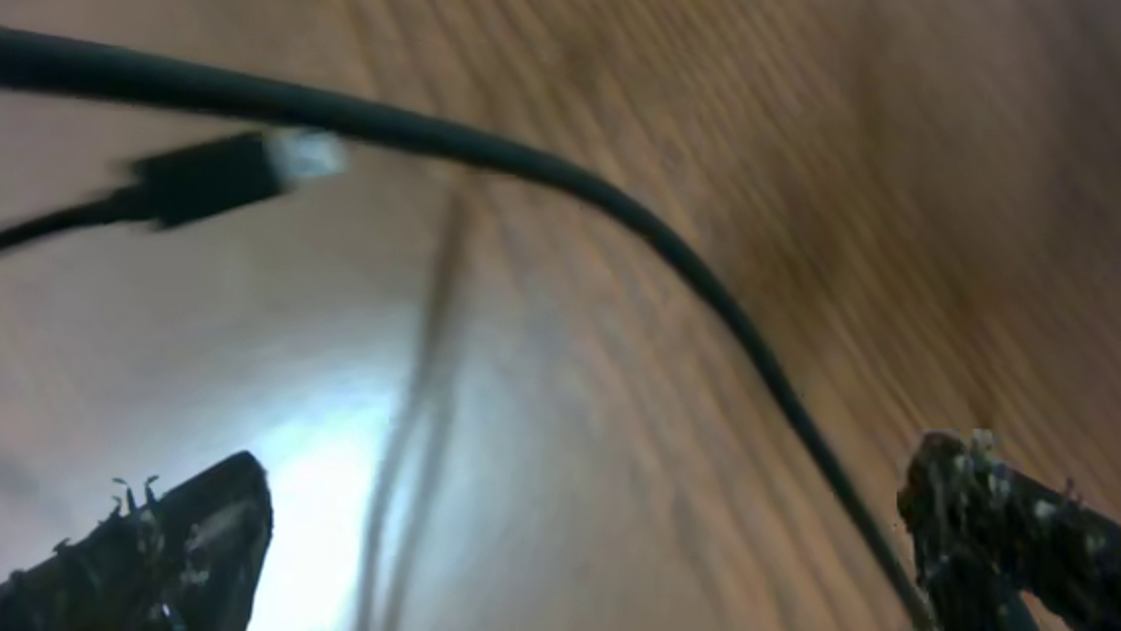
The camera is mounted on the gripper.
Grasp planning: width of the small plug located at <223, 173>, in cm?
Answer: Approx. 2.7 centimetres.
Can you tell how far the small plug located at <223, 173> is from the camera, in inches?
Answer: Approx. 9.5 inches.
